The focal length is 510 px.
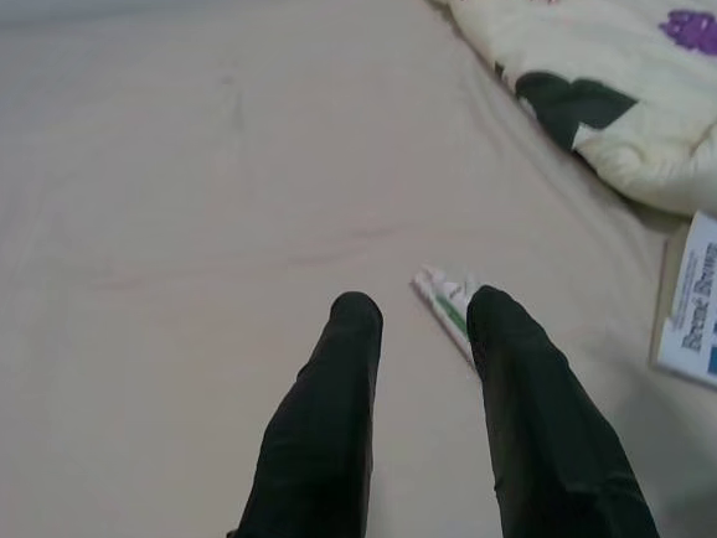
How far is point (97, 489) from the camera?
1.170ft

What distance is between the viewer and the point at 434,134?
573 mm

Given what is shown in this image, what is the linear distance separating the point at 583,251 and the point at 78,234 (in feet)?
1.590

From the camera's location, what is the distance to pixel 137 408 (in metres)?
0.391

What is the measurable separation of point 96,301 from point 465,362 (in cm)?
32.5

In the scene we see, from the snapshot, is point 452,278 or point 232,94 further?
point 232,94

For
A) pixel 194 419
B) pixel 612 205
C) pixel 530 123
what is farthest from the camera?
pixel 530 123

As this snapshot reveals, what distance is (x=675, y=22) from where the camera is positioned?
2.002 ft

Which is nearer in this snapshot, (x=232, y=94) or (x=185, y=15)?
(x=232, y=94)

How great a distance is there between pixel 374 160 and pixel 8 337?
38.0 cm

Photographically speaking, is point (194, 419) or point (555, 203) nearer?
point (194, 419)

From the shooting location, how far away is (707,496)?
33.3 centimetres

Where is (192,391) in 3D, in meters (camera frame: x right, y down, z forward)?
(-0.128, 0.094, 0.396)

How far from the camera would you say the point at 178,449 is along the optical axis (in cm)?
36.9

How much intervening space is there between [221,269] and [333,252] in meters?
0.104

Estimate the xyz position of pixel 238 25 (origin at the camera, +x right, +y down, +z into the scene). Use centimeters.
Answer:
(-18.7, -38.1, 78.8)

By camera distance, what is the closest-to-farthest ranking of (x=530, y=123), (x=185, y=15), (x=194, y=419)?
(x=194, y=419) → (x=530, y=123) → (x=185, y=15)

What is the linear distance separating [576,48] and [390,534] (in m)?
0.543

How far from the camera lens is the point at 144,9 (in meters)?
0.845

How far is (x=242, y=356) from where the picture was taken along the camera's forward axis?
41.2 centimetres

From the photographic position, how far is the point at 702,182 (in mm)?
413

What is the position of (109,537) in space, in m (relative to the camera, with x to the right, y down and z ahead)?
(-0.163, 0.176, 0.337)

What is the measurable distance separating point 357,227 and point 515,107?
259 mm
